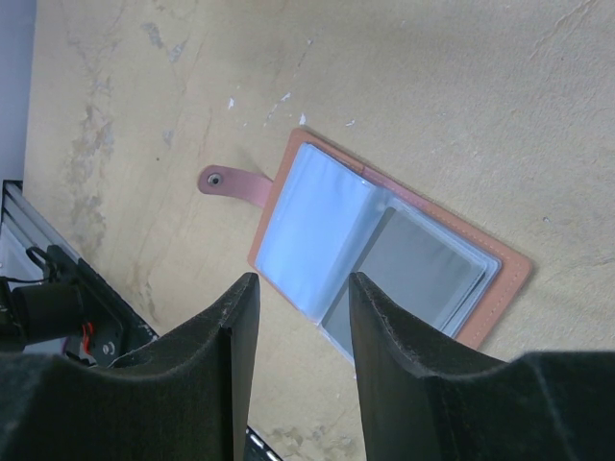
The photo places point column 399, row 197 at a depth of 225 millimetres.
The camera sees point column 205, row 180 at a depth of 276 millimetres.
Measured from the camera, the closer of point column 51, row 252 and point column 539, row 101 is point column 539, row 101.
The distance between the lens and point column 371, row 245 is 232 millimetres.
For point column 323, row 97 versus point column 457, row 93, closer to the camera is point column 457, row 93.
